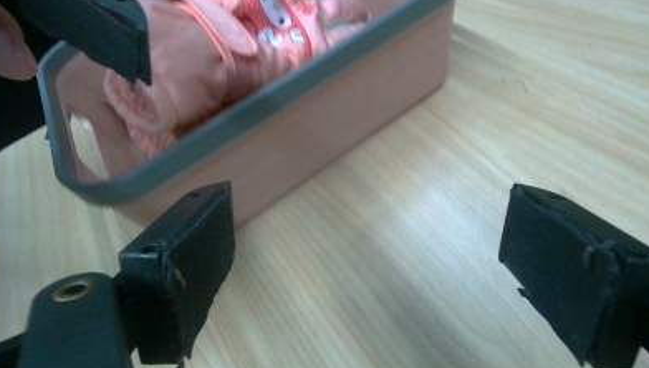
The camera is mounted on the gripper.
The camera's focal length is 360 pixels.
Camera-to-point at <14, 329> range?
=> ~9.5 in
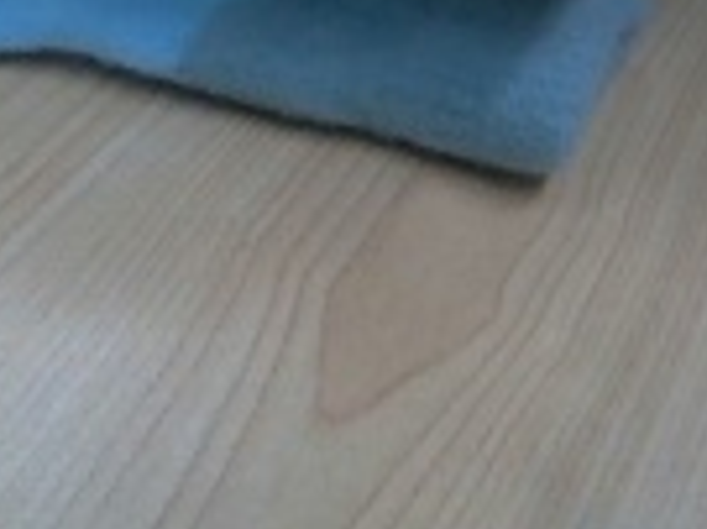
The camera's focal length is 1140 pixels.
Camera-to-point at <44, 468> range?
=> ~5.5 in
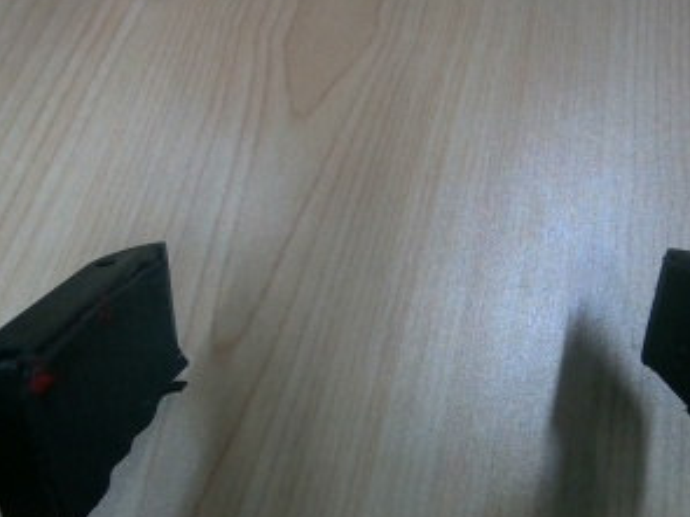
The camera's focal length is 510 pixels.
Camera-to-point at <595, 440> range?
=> ~3.8 in
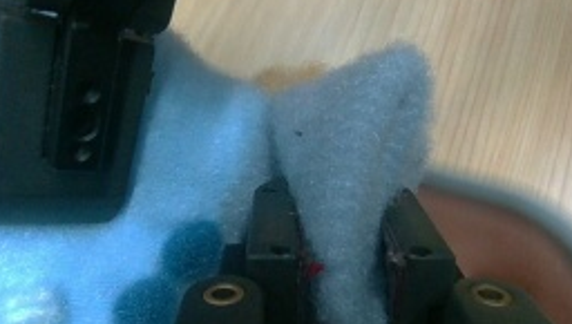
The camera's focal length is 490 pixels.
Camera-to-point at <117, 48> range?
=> ~3.1 in
